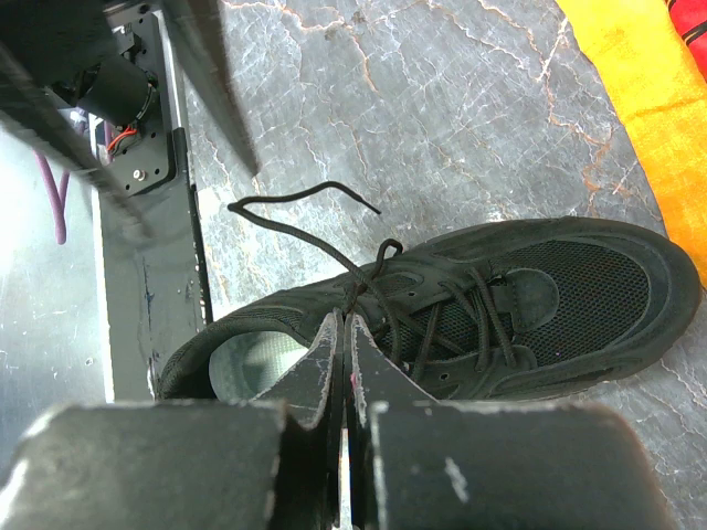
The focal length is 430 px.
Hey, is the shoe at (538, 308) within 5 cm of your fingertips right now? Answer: nope
